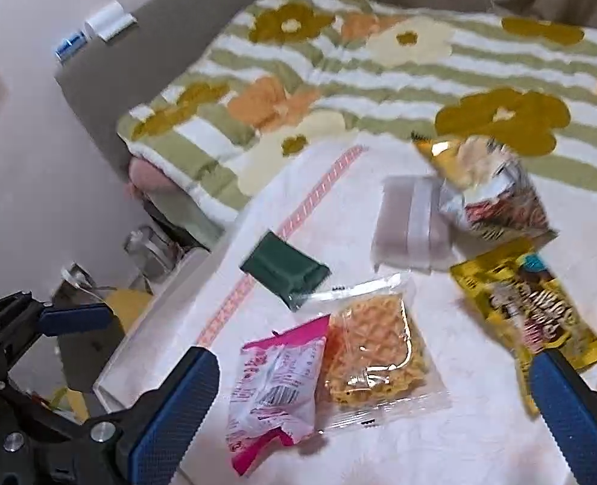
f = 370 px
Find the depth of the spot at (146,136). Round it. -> 38 inches
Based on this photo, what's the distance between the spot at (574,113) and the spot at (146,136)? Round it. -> 42 inches
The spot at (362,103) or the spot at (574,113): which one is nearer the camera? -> the spot at (574,113)
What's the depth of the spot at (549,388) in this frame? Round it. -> 3 inches
